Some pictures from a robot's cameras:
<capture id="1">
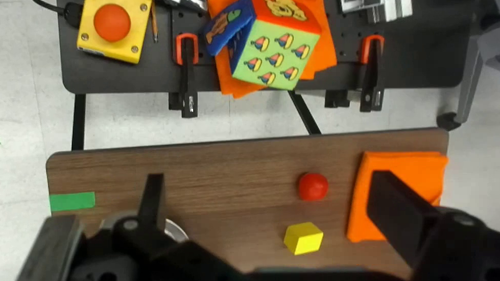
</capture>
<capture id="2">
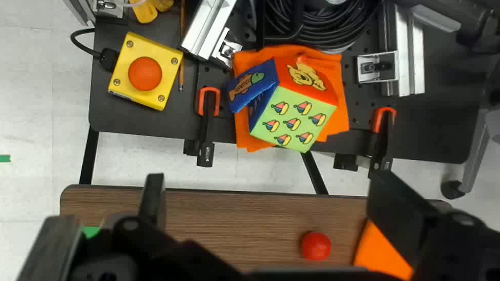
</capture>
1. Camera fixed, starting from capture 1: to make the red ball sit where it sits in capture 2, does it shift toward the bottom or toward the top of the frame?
toward the bottom
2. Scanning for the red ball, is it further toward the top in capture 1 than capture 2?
yes
